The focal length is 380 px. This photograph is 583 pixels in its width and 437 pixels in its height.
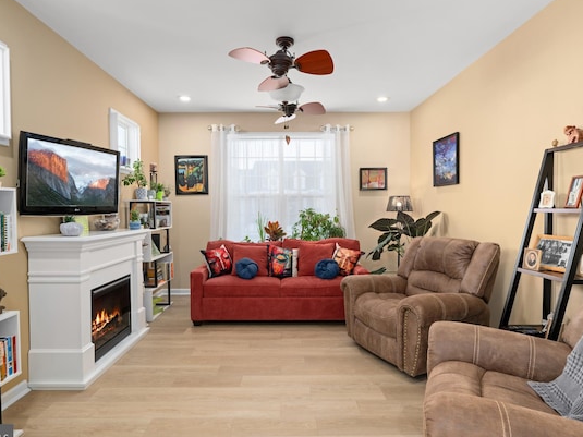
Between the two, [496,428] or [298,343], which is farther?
[298,343]

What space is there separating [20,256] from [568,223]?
12.5 ft

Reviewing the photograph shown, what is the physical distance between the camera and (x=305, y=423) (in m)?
2.28

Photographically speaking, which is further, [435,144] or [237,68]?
[435,144]

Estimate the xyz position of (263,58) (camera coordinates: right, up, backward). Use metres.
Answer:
(-0.21, 1.17, -2.77)

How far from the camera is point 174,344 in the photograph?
3.61m

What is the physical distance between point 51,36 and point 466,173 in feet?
13.2

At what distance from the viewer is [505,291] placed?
3.45 metres

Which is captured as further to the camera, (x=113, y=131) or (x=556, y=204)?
(x=113, y=131)

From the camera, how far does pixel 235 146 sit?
18.5 ft

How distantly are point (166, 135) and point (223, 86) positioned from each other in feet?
5.57

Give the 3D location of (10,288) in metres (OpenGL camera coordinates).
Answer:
(-1.90, -0.47, -2.55)

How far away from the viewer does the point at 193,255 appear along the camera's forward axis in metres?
5.70

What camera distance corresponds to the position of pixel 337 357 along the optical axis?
3.27 metres

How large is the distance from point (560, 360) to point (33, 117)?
11.9 ft

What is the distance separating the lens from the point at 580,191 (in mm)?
2357

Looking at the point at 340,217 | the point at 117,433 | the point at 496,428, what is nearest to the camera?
the point at 496,428

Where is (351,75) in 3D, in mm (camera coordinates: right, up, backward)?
(641, 1530, -4086)

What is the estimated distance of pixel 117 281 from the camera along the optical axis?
3.50m

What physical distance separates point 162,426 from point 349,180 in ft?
13.5

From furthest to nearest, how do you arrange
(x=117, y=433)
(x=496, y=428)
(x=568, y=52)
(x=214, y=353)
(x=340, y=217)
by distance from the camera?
(x=340, y=217), (x=214, y=353), (x=568, y=52), (x=117, y=433), (x=496, y=428)

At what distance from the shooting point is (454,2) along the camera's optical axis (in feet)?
8.65

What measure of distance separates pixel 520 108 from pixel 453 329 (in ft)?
6.82
